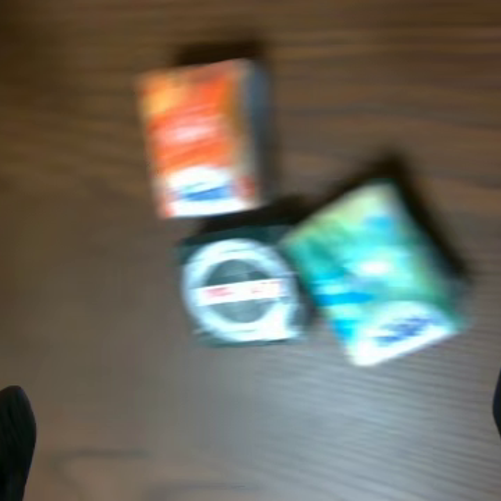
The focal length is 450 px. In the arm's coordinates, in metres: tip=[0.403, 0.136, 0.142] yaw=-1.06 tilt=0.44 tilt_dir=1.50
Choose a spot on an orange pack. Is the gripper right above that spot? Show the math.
Orange pack: pixel (196, 98)
Where the gripper would land: (351, 277)
Error right in the picture ≈ -0.074 m
Error up in the picture ≈ 0.082 m
Picture right, in the arm's axes = (cos(yaw), sin(yaw)) = (cos(-1.06), sin(-1.06)) = (0.489, -0.872)
Picture up, in the arm's axes = (-sin(yaw), cos(yaw)) = (0.872, 0.489)
Move = error right × picture right + error up × picture up = -0.074 × (0.489, -0.872) + 0.082 × (0.872, 0.489) = (0.035, 0.105) m
New position = tip + move = (0.403, 0.136) + (0.035, 0.105) = (0.438, 0.241) m
Distance to move = √(0.035² + 0.105²) = 0.111 m
Lined up (within 0.02 m)? 0.111 ≥ 0.02, so no
